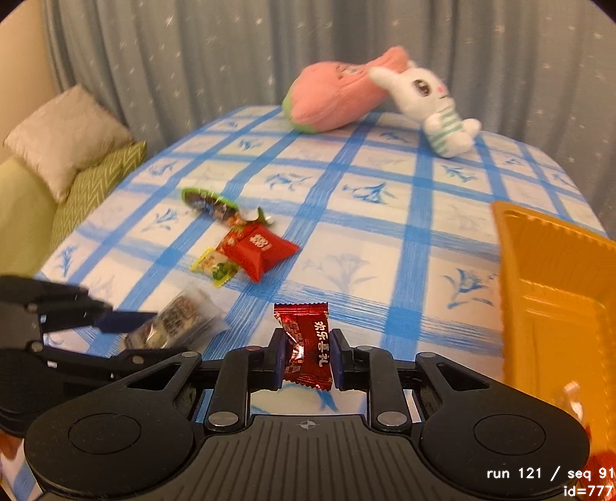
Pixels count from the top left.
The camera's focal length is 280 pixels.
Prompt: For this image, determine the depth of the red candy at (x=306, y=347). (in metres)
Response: 0.134 m

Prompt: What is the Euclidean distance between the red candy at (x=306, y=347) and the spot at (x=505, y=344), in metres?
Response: 0.162 m

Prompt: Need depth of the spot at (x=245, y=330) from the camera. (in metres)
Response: 0.215 m

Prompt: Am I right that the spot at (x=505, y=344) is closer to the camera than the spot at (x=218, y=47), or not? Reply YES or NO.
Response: YES

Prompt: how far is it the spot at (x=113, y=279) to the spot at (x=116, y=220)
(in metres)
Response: 0.127 m

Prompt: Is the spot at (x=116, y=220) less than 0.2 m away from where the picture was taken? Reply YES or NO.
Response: NO

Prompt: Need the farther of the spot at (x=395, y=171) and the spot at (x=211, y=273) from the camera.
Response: the spot at (x=395, y=171)

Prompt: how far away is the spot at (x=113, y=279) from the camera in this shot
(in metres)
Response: 0.261 m

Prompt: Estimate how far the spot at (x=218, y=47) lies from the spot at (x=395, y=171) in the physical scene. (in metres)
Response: 0.650 m

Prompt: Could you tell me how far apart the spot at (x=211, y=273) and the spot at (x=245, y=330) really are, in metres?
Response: 0.065 m

